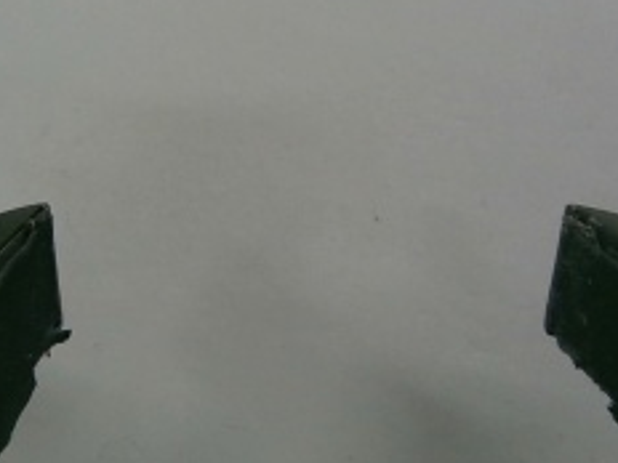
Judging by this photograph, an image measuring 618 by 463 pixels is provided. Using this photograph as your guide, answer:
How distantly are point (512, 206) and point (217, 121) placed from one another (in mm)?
86

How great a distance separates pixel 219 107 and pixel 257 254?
5.0 centimetres

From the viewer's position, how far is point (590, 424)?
0.14 m

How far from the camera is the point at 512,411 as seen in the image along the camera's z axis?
0.445 ft

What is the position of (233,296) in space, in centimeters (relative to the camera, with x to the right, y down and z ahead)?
(-1.9, 1.6, 14.2)

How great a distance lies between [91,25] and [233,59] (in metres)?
0.05

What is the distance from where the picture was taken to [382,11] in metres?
0.20

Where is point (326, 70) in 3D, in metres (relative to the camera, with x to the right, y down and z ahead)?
(0.005, -0.051, 0.181)

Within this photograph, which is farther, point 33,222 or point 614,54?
point 614,54

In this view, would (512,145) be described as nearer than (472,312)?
No

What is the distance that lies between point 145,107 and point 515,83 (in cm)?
11.4

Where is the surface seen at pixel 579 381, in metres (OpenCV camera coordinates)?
(0.061, 0.034, 0.140)

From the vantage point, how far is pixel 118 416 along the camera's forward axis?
0.13 meters

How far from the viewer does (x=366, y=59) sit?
185 millimetres

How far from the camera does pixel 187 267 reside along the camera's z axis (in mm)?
145

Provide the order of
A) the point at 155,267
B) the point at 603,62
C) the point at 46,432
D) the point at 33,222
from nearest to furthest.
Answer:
the point at 33,222, the point at 46,432, the point at 155,267, the point at 603,62

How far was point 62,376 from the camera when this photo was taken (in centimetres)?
12.9

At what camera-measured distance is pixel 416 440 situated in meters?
0.13

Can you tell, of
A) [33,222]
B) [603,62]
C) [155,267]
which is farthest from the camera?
[603,62]

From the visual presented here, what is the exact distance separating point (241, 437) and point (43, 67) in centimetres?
12.7

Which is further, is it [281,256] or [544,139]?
[544,139]

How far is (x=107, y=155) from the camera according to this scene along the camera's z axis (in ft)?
0.52
